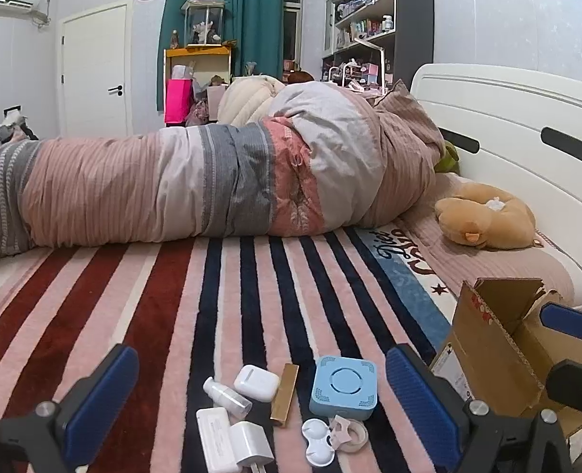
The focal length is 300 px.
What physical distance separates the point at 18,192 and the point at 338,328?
707 millimetres

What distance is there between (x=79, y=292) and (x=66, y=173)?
0.25 meters

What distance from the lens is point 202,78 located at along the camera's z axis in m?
2.49

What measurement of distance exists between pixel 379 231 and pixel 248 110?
144.8cm

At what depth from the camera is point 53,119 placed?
7.377 ft

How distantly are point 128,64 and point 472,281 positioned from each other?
331.1 centimetres

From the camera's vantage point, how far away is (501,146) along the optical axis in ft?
2.71

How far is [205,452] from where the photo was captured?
0.763 ft

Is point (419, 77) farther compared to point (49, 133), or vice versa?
point (49, 133)

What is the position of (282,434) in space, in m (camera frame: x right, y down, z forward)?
(-0.005, 0.222, 0.277)

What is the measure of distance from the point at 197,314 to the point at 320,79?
2954 millimetres

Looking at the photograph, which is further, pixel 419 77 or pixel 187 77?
pixel 187 77

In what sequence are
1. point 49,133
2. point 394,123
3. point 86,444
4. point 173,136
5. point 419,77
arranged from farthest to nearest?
point 49,133, point 419,77, point 394,123, point 173,136, point 86,444

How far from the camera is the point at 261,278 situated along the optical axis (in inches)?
21.98

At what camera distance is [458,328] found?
28.1 centimetres

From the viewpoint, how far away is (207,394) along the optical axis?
0.31 metres

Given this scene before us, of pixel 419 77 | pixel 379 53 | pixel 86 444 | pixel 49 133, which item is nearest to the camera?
pixel 86 444

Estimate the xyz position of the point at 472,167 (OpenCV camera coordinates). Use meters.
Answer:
(0.720, -0.285, 0.985)

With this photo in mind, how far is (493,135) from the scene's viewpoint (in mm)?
865

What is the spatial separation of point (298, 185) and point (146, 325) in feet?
1.42

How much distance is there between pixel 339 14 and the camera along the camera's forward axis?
80.64 inches

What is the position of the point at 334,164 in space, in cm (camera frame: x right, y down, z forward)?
(9.5, -15.4, 61.4)

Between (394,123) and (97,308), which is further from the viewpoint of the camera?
(394,123)
